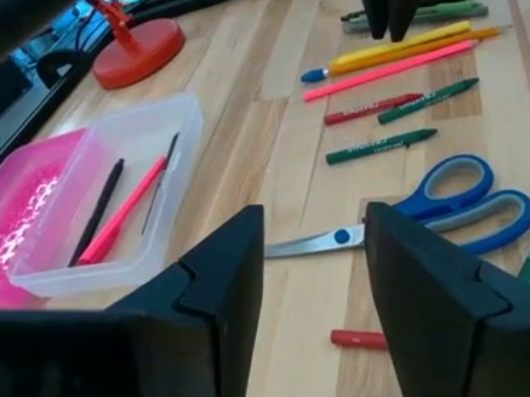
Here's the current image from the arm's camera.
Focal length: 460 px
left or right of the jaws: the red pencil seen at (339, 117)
That's right.
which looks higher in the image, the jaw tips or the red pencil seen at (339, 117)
The red pencil seen at (339, 117) is higher in the image.
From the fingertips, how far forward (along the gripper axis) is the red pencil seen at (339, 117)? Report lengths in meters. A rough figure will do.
Close to 0.30 m.
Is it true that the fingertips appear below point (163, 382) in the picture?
No.
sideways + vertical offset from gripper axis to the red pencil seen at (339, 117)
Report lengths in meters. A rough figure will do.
You'd move 0.05 m right and 0.06 m down.
